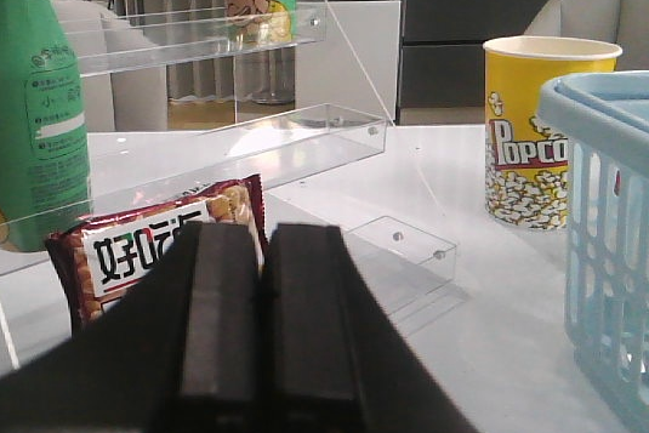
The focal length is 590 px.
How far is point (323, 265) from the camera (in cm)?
9.7
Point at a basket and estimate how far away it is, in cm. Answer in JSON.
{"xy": [608, 231], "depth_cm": 34.7}
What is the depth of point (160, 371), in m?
0.07
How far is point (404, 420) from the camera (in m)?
0.06
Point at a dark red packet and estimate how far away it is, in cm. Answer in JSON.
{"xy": [147, 243], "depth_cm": 35.0}
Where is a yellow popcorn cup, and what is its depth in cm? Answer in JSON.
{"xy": [541, 140], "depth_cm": 55.8}
